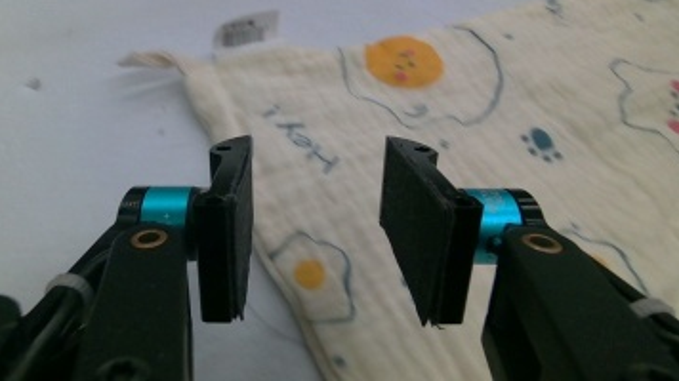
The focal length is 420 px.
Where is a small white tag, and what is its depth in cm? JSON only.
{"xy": [252, 29], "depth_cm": 20.0}
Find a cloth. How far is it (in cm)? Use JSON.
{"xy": [534, 90], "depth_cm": 19.1}
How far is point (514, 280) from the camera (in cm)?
6.5
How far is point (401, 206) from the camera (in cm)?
9.3
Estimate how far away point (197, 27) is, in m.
0.198
